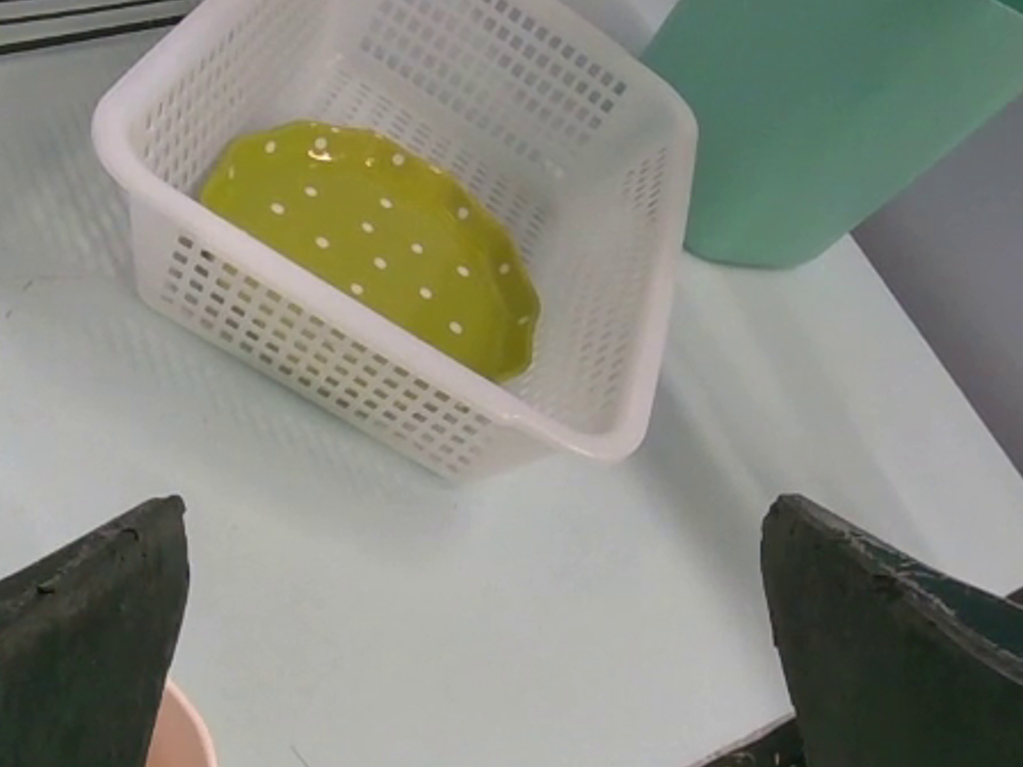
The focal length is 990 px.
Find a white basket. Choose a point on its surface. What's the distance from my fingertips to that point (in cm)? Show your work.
Where the fingertips would meet: at (473, 522), depth ≈ 14.9 cm
White basket: at (380, 30), depth ≈ 64.6 cm
Ahead = object depth − fingertip depth = 64.6 − 14.9 = 49.7 cm
Right of the fingertips ≈ -6.7 cm
Down from the fingertips ≈ -26.0 cm
Total distance = √(ahead² + right² + down²) = √(49.7² + (-6.7)² + (-26.0)²) = 56.5 cm
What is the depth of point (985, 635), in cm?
9.1
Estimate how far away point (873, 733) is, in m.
0.107
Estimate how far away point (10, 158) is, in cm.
47.7
